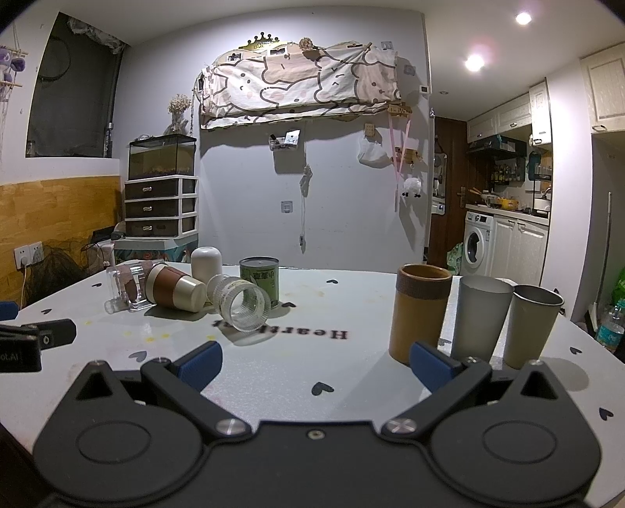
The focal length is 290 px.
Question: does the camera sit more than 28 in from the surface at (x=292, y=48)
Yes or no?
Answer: Yes

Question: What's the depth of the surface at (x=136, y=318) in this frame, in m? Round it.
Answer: About 0.43 m

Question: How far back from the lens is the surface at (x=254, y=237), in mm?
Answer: About 1336 mm

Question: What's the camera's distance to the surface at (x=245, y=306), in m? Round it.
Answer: About 0.45 m

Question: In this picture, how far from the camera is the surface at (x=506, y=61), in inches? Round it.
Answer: About 48 in

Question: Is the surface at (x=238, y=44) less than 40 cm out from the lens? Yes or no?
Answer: No

